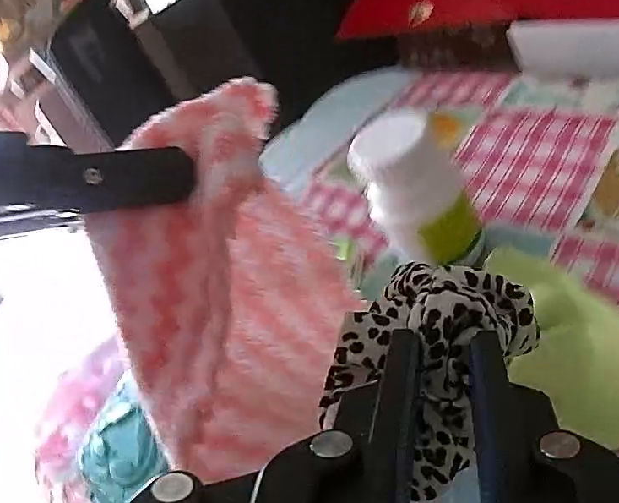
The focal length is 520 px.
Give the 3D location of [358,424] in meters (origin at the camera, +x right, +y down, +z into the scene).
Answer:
(0.008, 0.032, 0.093)

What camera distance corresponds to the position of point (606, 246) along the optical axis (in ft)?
0.895

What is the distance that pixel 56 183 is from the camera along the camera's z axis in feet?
0.439

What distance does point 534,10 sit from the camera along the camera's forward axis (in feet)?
1.482

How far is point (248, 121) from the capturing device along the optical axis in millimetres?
188

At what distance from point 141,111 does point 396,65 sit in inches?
16.73

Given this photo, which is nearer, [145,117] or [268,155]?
[268,155]

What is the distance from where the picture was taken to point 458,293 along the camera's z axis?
0.410ft

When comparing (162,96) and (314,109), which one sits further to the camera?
(162,96)

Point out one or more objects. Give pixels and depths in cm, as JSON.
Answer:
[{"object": "green label", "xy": [448, 232], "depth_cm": 30.1}, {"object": "black-and-white leopard-print scrunchie", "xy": [429, 301], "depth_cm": 12.4}, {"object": "light green soft cloth", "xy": [588, 339], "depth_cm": 23.5}]

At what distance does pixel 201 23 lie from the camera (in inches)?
37.57

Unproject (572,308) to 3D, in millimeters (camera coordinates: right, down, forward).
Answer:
(136, 33, 247)

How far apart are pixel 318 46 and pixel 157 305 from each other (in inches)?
27.47

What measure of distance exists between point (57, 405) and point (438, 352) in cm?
45.8

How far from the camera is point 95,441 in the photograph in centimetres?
25.1

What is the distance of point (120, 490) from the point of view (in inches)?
8.78

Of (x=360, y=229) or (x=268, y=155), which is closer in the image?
(x=360, y=229)

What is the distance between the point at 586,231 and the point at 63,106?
0.973 meters
